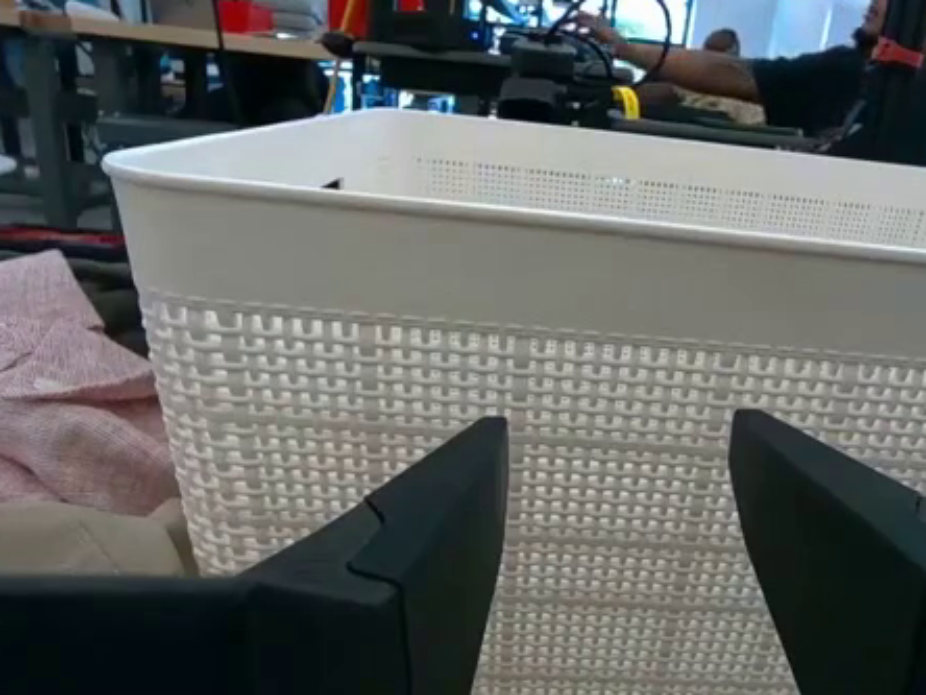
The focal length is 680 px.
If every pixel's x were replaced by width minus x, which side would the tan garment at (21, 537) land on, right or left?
right

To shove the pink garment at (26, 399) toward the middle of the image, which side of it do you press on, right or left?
left

